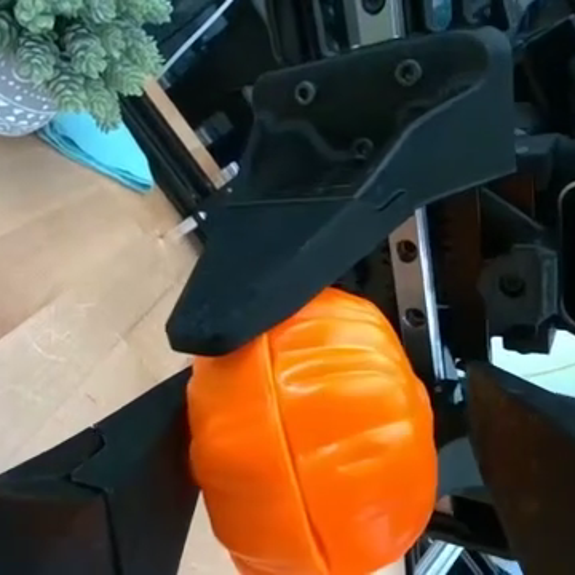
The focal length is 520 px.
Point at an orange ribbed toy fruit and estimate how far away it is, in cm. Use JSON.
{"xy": [315, 463], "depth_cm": 8.0}
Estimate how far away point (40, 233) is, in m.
0.33
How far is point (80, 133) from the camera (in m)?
0.41
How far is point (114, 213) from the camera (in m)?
0.41
